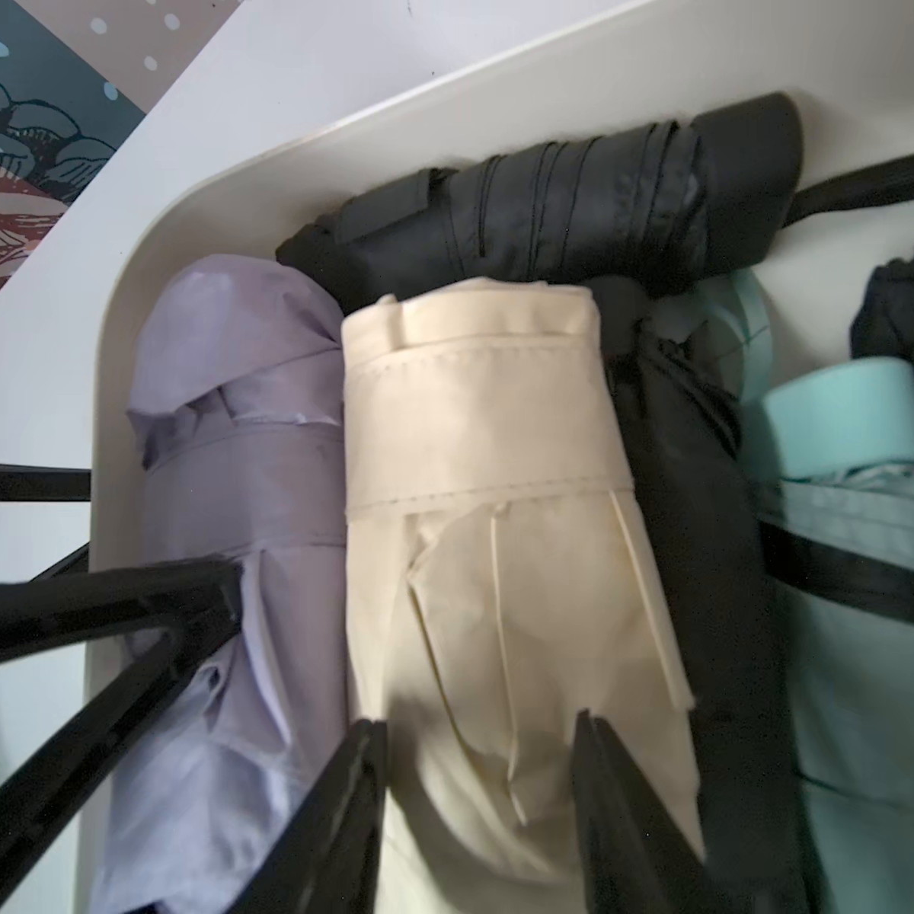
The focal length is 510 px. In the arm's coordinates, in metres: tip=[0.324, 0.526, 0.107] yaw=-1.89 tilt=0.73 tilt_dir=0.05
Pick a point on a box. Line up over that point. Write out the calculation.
Box: at (111, 333)
Going straight down, the gripper lands at: (477, 743)
Gap right in the image ≈ -0.132 m
Gap up in the image ≈ 0.100 m
Image right, in the arm's axes = (cos(yaw), sin(yaw)) = (cos(-1.89), sin(-1.89)) = (-0.314, -0.949)
Image up, in the arm's axes = (-sin(yaw), cos(yaw)) = (0.949, -0.314)
Move = gap right × image right + gap up × image up = -0.132 × (-0.314, -0.949) + 0.100 × (0.949, -0.314) = (0.136, 0.094) m
Goal = tip + move = (0.324, 0.526) + (0.136, 0.094) = (0.460, 0.620) m
Length of the move = √(0.136² + 0.094²) = 0.165 m
Lined up already (within 0.02 m)? 0.165 ≥ 0.02, so no
